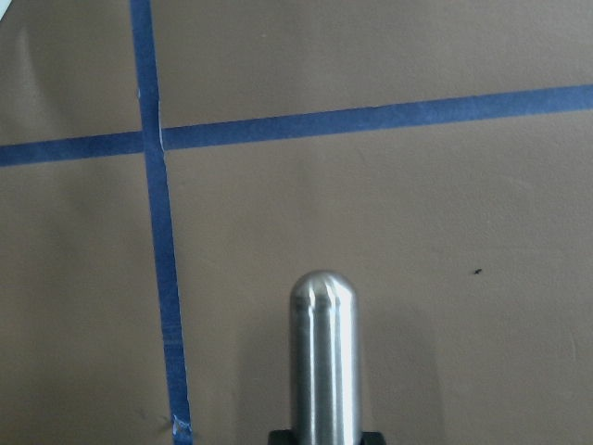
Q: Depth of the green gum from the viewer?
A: green gum not found
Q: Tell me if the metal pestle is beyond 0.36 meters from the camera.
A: nope
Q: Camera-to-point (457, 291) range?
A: 0.180 meters
